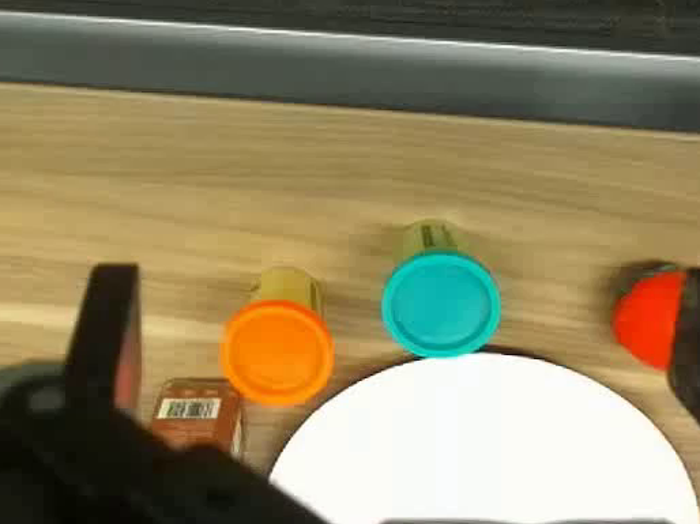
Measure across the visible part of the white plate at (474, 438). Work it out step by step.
Physical span ~ 18.4 cm
Edge pixels: (287, 444), (667, 443)
Apparent span = sqrt((667 - 287)**2 + (444 - 443)**2) = 380 px
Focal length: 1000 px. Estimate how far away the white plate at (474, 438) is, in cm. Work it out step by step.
Depth = focal length * physical span / apparent span = 1000 * 18.4 / 380 = 48.4 cm
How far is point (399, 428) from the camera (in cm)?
49.3
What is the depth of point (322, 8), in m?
1.569
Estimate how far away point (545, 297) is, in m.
0.484
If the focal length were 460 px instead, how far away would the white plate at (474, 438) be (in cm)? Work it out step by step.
Depth = focal length * physical span / apparent span = 460 * 18.4 / 380 = 22.3 cm
